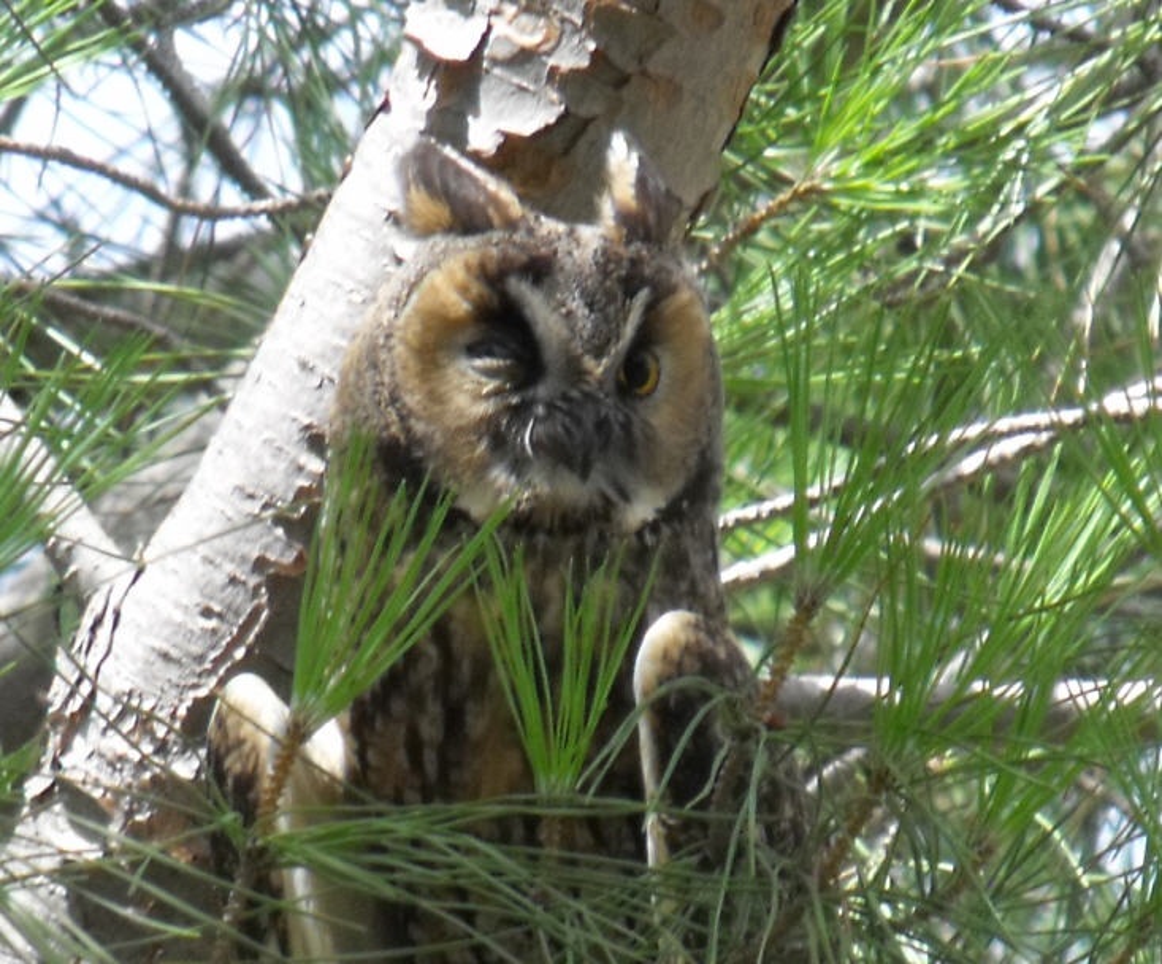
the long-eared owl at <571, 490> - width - 11.2 centimeters.
